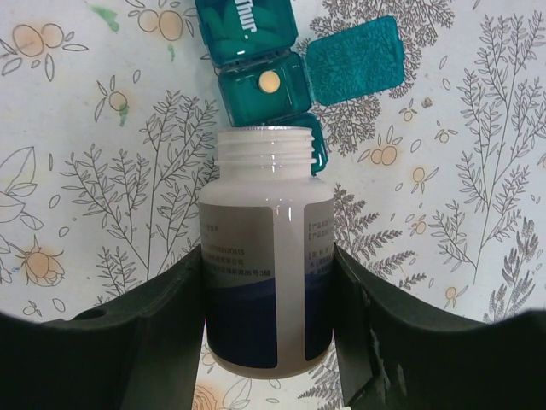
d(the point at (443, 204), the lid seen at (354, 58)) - 115 mm
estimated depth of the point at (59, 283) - 169 mm
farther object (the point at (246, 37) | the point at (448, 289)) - the point at (448, 289)
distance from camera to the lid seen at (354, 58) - 142 mm
